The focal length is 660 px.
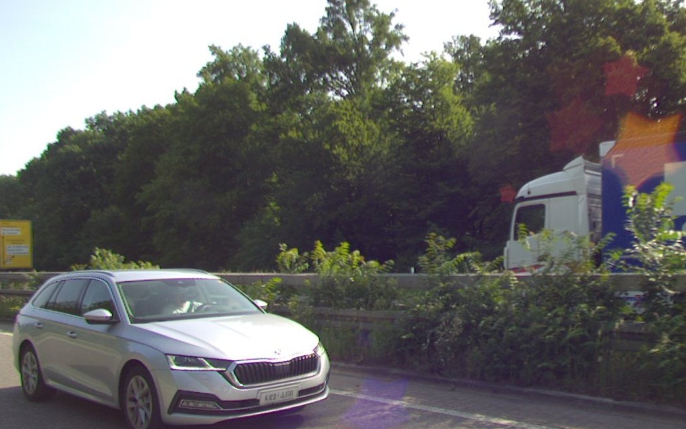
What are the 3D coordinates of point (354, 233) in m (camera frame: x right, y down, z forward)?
(0.91, 1.41, 49.11)

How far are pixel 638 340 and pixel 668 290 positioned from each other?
0.62m

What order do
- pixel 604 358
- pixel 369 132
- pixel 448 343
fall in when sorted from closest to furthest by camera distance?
pixel 604 358 < pixel 448 343 < pixel 369 132

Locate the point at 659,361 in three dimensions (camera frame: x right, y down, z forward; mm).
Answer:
(3156, 1415, 6161)

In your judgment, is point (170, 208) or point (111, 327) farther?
point (170, 208)

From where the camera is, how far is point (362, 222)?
55.3m

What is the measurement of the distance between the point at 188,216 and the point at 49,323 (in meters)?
59.3

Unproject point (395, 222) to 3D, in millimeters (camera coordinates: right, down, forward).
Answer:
(4660, 660, 58052)

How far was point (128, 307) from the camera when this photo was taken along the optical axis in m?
9.05

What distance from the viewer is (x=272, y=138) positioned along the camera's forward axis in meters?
63.6

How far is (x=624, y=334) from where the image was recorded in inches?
269

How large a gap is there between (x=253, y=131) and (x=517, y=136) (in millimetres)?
38644

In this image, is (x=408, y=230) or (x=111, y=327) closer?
(x=111, y=327)

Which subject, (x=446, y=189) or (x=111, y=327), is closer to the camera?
(x=111, y=327)

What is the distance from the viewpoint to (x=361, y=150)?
179ft

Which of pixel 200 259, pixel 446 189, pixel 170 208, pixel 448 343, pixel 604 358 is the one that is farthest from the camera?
pixel 200 259

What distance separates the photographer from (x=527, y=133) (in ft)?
125

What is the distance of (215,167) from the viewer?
6992cm

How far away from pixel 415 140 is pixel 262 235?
17.0m

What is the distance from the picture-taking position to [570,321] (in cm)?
693

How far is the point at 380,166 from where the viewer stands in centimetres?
5398

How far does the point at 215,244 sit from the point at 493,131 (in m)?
35.5

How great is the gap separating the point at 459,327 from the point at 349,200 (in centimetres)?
4638
